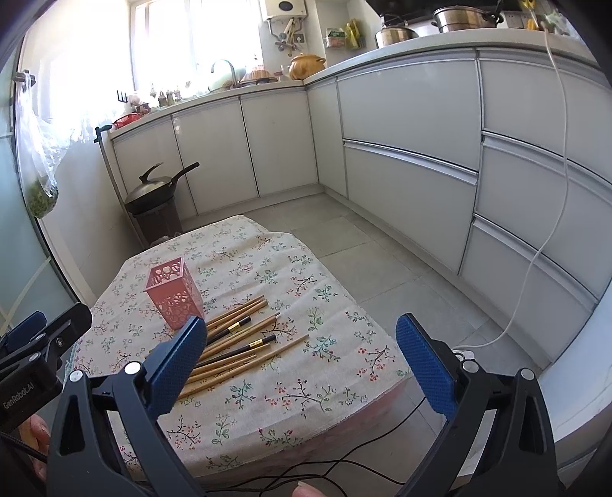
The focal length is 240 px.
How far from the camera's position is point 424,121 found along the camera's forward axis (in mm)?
542

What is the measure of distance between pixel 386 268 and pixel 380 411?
2.003ft

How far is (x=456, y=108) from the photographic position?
0.414m

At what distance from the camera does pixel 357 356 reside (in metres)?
0.289

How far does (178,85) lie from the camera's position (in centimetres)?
131.8

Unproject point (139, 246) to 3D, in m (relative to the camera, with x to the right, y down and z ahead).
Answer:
(-0.959, -0.039, 1.146)

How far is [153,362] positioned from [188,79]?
208.3 cm

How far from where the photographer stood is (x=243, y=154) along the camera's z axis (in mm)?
1265

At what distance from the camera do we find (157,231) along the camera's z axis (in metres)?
1.039

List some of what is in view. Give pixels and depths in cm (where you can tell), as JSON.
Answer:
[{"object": "chopsticks", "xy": [238, 338], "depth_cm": 33.7}, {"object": "holder", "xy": [174, 292], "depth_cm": 33.7}, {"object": "white cable", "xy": [539, 252]}]

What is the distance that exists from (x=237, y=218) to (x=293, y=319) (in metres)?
0.459

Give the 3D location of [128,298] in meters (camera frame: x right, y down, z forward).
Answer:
(-0.430, 0.112, 0.461)

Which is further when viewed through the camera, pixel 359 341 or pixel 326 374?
pixel 359 341

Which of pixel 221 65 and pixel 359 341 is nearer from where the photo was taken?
pixel 359 341

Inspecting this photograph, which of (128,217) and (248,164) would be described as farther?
(248,164)

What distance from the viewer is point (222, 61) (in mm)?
1173

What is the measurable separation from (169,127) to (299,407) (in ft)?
4.584

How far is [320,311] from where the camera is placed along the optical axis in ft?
1.214
